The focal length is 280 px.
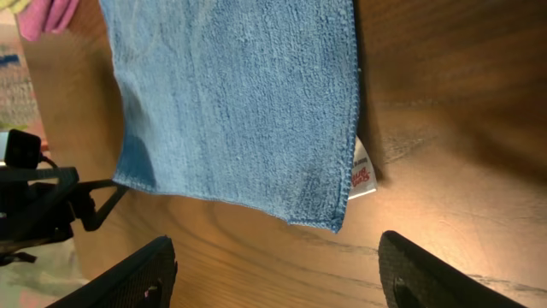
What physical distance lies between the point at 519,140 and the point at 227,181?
17.8 cm

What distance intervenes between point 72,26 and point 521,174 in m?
0.57

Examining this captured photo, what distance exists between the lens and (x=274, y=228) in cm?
20.1

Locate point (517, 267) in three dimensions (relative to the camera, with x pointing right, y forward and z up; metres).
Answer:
(0.097, 0.108, -0.045)

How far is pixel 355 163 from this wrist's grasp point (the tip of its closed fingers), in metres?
0.07

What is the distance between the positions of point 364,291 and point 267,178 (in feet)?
0.29

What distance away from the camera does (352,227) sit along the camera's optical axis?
0.16 meters

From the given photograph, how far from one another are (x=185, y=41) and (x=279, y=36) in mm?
102

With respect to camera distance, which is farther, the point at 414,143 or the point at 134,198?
the point at 134,198

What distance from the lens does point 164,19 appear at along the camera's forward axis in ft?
0.80

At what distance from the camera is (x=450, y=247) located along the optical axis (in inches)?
4.83

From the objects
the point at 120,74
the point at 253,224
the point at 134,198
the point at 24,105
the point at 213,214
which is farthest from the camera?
the point at 24,105

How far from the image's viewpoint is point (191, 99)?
0.24 meters

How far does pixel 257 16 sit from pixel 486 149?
14.0 centimetres

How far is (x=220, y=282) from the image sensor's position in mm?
271

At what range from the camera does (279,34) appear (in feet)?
0.54

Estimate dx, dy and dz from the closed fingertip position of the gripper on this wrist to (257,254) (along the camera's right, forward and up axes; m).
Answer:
(-0.010, 0.126, -0.046)

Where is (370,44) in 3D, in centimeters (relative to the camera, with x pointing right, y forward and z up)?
(4.7, 13.0, 5.1)

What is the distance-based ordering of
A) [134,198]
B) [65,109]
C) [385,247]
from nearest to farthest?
[385,247]
[134,198]
[65,109]

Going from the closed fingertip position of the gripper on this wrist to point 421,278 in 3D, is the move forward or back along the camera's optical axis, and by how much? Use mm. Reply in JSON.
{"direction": "back", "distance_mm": 27}

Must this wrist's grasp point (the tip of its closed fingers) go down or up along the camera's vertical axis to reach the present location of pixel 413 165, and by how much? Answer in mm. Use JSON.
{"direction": "up", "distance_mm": 29}

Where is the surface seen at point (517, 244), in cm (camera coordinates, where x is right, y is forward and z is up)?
(9.6, 10.7, -3.5)

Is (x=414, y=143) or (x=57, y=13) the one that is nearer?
(x=414, y=143)

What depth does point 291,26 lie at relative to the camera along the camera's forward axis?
0.16 meters

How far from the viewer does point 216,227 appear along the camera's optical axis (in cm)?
25.4

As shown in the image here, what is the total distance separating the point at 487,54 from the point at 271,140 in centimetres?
11.7

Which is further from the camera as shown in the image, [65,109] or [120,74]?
[65,109]
